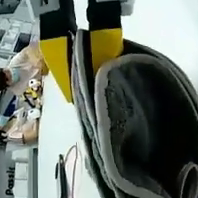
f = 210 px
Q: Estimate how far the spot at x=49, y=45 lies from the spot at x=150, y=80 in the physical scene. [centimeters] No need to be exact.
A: 7 centimeters
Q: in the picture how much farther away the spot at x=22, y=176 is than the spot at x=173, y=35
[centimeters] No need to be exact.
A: The gap is 210 centimeters.
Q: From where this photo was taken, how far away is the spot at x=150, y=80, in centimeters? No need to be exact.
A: Looks like 15 centimeters.
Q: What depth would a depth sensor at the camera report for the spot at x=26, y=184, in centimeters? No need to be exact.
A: Close to 227 centimeters.
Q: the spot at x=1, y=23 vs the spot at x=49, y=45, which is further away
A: The spot at x=1, y=23, by depth.
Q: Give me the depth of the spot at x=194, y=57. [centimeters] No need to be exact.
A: 22 centimeters or so.
